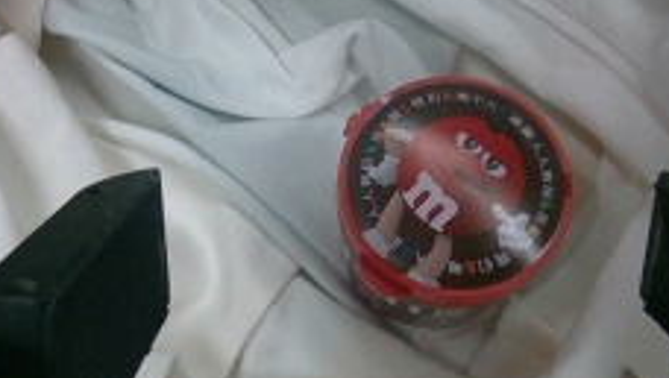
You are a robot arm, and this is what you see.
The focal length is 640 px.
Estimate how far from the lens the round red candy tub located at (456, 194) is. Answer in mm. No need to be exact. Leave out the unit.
168
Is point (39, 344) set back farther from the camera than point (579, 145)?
no
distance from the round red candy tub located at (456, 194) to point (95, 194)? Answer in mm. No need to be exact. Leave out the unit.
102
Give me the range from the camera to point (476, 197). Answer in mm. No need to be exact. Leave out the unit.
168
